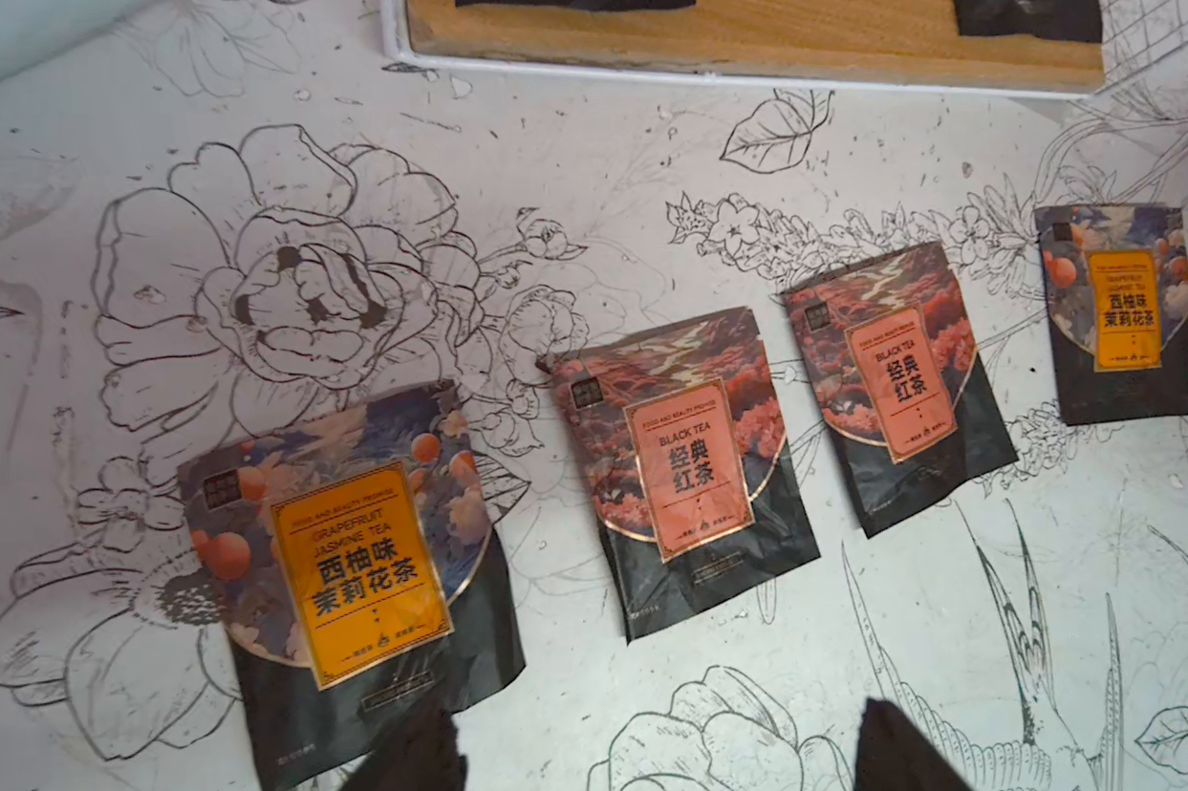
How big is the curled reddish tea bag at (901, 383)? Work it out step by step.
Physical span ≈ 9.0 cm
Endpoints: (860, 263), (941, 500)
Span in pixels = √((941 − 860)² + (500 − 263)²) = 250 px
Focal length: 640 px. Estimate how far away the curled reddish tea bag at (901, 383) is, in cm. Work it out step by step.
Depth = focal length × physical span / span in pixels = 640 × 9.0 / 250 = 23.0 cm
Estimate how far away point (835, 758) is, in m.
0.227
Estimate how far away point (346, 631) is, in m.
0.180
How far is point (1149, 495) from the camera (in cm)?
28.1
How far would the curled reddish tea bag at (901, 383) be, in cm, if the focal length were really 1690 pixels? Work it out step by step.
Depth = focal length × physical span / span in pixels = 1690 × 9.0 / 250 = 60.8 cm
